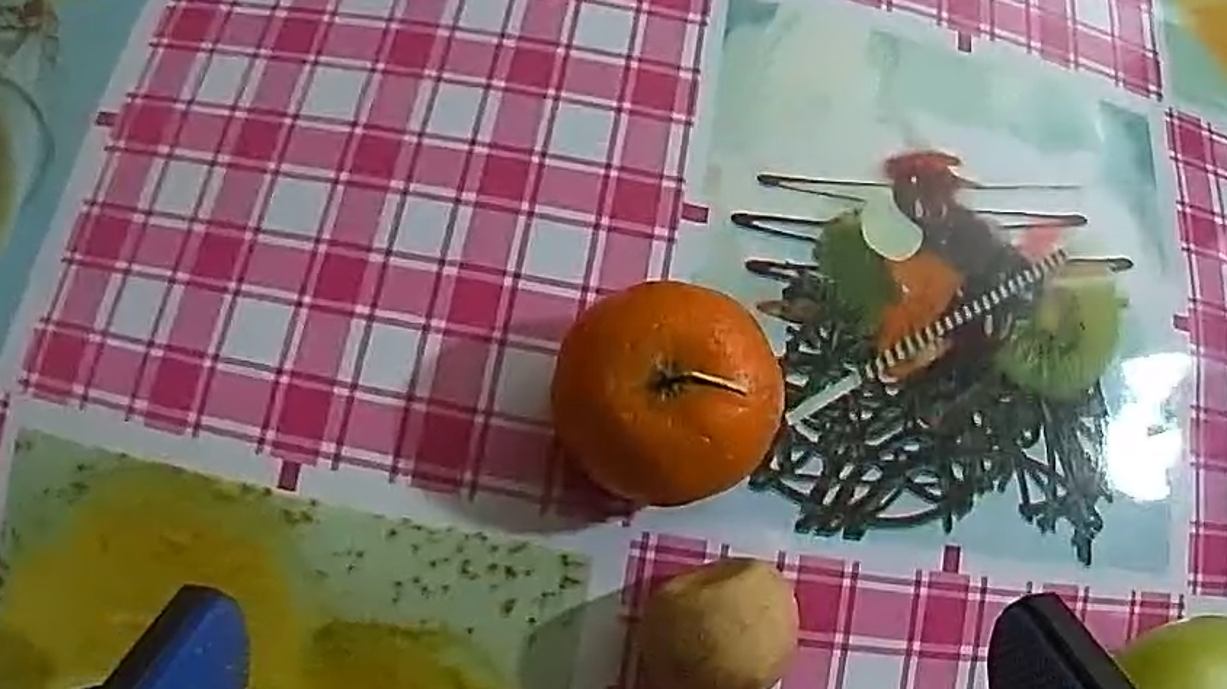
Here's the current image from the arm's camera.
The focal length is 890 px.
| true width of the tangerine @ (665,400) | 4cm. |
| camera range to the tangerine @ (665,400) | 13cm. |
